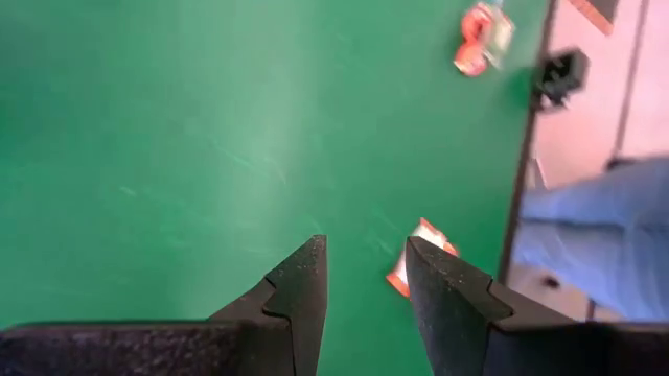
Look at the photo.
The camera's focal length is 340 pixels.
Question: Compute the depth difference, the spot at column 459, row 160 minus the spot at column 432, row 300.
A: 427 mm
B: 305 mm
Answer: B

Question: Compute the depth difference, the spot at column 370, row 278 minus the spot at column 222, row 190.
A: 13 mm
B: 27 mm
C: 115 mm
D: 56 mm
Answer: D

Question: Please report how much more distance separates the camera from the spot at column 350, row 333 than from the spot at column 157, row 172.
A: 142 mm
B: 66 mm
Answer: B

